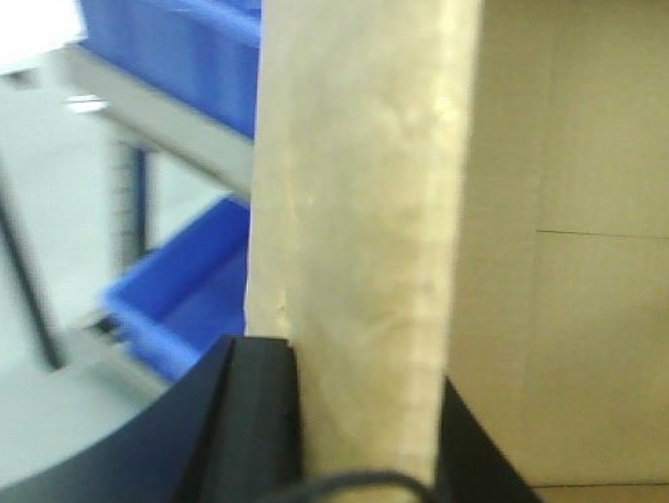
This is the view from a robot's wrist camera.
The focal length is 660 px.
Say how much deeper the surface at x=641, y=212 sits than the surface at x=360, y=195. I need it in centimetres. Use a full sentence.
The surface at x=641, y=212 is more remote from the camera than the surface at x=360, y=195 by 26.3 centimetres.
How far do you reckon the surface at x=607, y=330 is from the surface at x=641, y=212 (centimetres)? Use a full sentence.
The real-world distance between the surface at x=607, y=330 and the surface at x=641, y=212 is approximately 6.2 centimetres.
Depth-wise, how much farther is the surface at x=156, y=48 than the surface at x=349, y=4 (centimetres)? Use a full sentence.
Depth-wise, the surface at x=156, y=48 exceeds the surface at x=349, y=4 by 65.4 centimetres.
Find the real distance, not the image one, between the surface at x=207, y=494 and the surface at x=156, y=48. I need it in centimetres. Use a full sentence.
The 3D distance between the surface at x=207, y=494 and the surface at x=156, y=48 comes to 73.8 centimetres.
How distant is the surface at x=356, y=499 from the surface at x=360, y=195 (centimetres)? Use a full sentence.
The Euclidean distance from the surface at x=360, y=195 to the surface at x=356, y=499 measures 3.5 centimetres.
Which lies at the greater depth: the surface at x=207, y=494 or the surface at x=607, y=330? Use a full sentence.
Looking at the surface at x=207, y=494 and the surface at x=607, y=330, the one further back is the surface at x=607, y=330.
